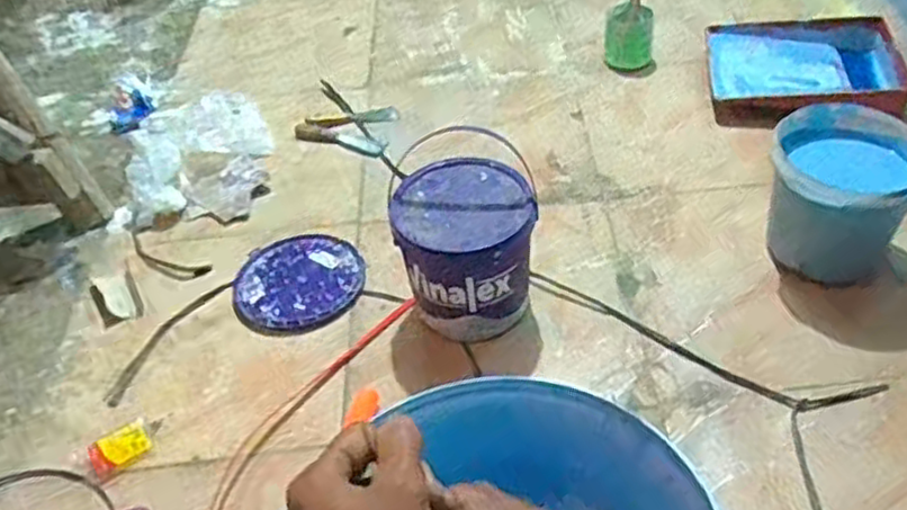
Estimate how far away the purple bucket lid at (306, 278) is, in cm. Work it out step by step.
Endpoints: (232, 282), (365, 282)
Physical size: about 20.1 cm
Size in the image = 365 - 232 = 133 px
Focal length: about 770 px
Depth = focal length * physical size / size in the image = 770 * 20.1 / 133 = 116.4 cm
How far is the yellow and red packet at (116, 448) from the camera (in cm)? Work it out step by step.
Endpoints: (90, 466), (149, 432)
Physical size: about 8.3 cm
Size in the image = sqrt((149 - 90)^2 + (466 - 432)^2) = 68 px
Depth = focal length * physical size / size in the image = 770 * 8.3 / 68 = 94.0 cm
